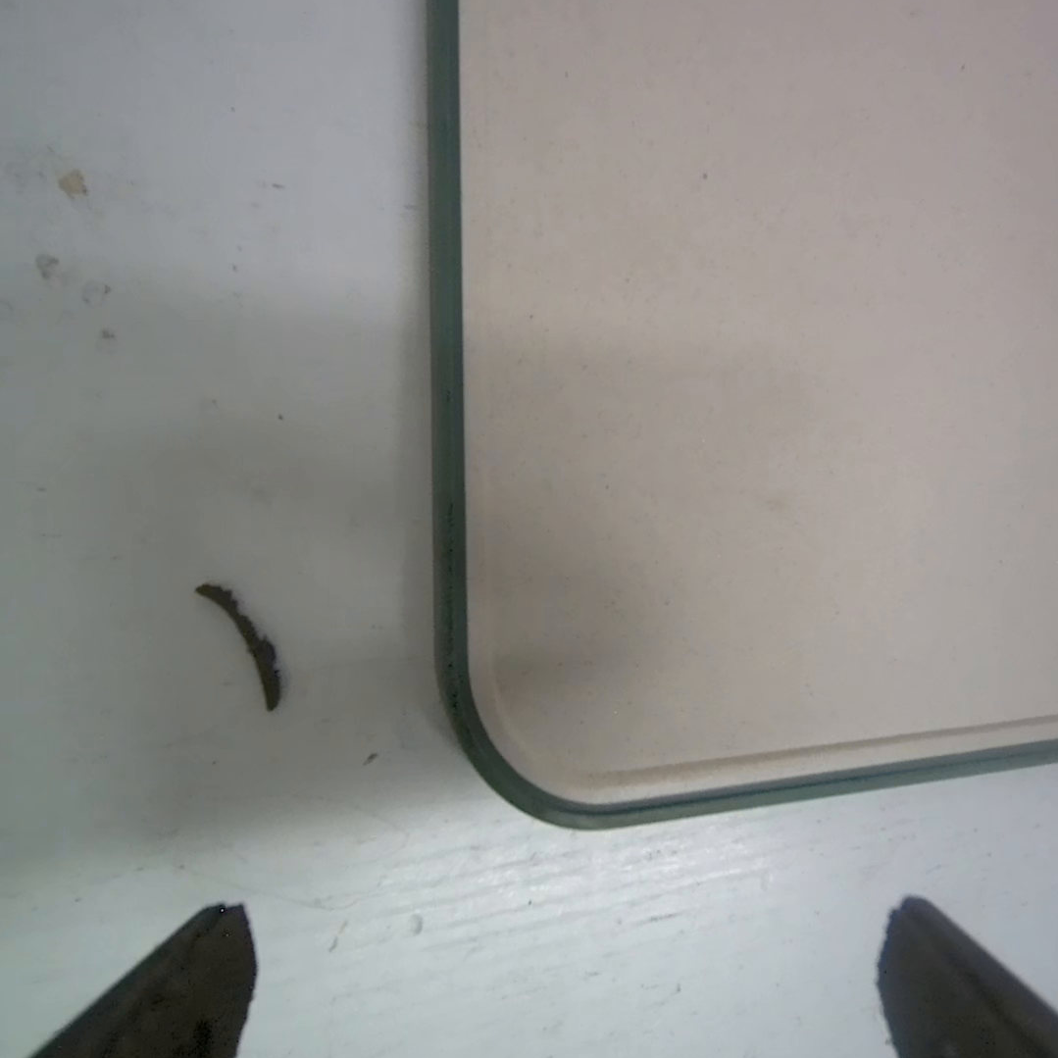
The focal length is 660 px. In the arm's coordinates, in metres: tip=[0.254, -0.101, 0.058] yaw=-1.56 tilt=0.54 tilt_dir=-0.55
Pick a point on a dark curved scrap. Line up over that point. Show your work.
Dark curved scrap: at (268, 663)
Going straight down, the gripper lands at: (503, 803)
Error right in the image ≈ -0.047 m
Error up in the image ≈ 0.031 m
Image right, in the arm's axes = (cos(yaw), sin(yaw)) = (cos(-1.56), sin(-1.56)) = (0.011, -1.000)
Image up, in the arm's axes = (-sin(yaw), cos(yaw)) = (1.000, 0.011)
Move = error right × image right + error up × image up = -0.047 × (0.011, -1.000) + 0.031 × (1.000, 0.011) = (0.030, 0.047) m
Target = tip + move = (0.254, -0.101) + (0.030, 0.047) = (0.284, -0.054) m
Length of the move = √(0.030² + 0.047²) = 0.056 m
Lined up before the move (within 0.02 m)? 0.056 ≥ 0.02, so no
